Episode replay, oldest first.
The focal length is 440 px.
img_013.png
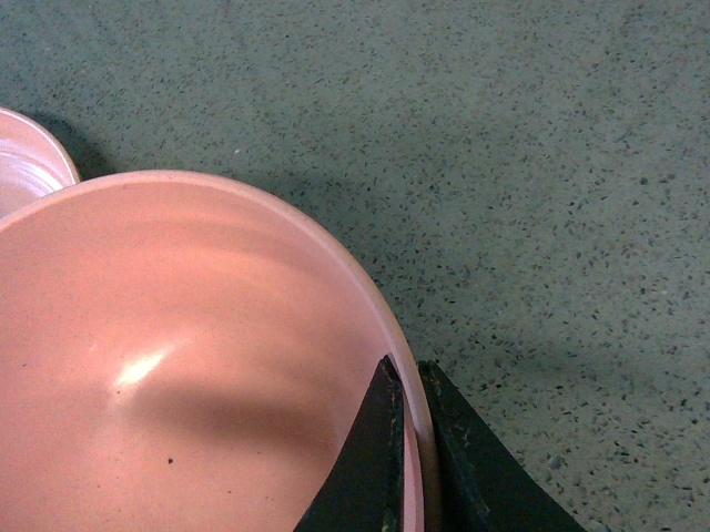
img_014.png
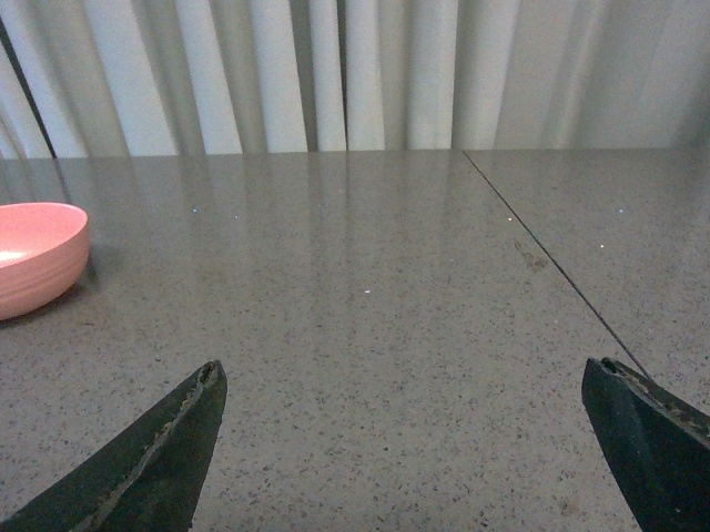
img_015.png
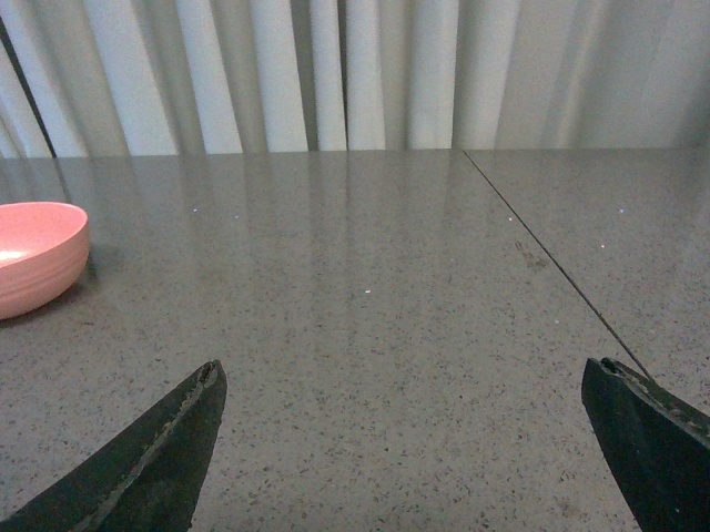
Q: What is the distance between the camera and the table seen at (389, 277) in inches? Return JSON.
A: {"answer_in": 14.8}
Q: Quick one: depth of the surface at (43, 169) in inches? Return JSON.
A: {"answer_in": 25.6}
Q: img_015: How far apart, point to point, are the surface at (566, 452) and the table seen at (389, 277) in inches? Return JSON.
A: {"answer_in": 7.6}
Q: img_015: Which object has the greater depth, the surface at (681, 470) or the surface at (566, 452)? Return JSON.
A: {"answer": "surface at (566, 452)"}
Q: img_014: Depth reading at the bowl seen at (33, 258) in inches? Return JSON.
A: {"answer_in": 11.4}
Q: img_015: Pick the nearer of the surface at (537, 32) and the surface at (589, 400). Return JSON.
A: {"answer": "surface at (589, 400)"}
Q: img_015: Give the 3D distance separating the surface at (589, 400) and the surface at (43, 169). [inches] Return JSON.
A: {"answer_in": 30.6}
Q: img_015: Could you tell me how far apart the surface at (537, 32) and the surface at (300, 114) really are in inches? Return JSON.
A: {"answer_in": 14.9}
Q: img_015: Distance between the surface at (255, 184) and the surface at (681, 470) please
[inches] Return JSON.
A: {"answer_in": 22.0}
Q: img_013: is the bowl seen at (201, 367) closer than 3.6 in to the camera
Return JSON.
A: {"answer": false}
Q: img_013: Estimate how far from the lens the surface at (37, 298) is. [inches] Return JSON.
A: {"answer_in": 4.8}
